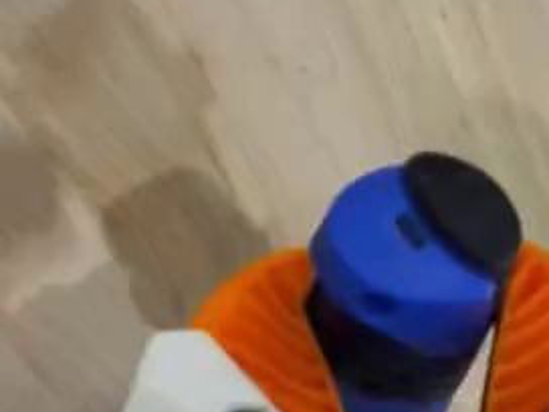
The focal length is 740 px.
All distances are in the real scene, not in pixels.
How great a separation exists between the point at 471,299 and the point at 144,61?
0.08 m

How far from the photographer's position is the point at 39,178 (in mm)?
143

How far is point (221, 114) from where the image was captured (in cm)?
16.5

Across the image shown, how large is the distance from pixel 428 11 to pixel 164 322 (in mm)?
106

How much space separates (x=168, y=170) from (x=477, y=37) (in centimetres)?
10.8

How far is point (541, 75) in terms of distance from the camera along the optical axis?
0.809ft

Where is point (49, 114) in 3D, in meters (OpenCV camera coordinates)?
(-0.039, -0.016, 0.140)

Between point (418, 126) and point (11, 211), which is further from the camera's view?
point (418, 126)

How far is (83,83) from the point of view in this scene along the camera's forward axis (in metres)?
0.14

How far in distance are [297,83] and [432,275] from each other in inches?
2.44

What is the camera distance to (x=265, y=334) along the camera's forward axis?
0.14m

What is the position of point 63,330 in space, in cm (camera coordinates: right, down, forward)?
(-4.1, 2.5, 15.6)

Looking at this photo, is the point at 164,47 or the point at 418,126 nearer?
the point at 164,47

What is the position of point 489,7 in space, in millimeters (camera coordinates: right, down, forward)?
(64, -59, 215)

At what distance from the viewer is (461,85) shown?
0.22 metres

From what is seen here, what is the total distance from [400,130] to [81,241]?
0.309ft

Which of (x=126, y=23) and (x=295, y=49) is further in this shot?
(x=295, y=49)

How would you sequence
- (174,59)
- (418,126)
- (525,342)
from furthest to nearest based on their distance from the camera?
(418,126) → (174,59) → (525,342)

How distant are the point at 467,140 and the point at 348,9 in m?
0.07

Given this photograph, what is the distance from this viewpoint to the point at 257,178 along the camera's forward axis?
0.18 metres

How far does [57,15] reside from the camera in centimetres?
13.6

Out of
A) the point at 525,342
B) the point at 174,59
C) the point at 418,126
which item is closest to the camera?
the point at 525,342

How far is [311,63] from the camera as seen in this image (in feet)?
0.58
